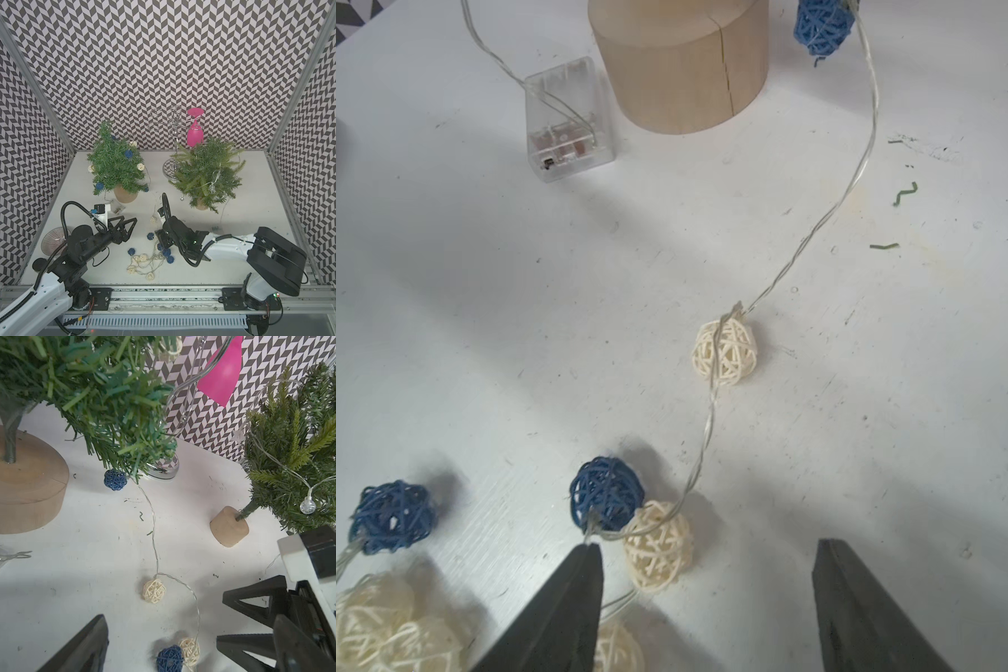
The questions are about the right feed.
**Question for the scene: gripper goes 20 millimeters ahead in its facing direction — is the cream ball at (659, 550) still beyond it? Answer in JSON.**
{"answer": true}

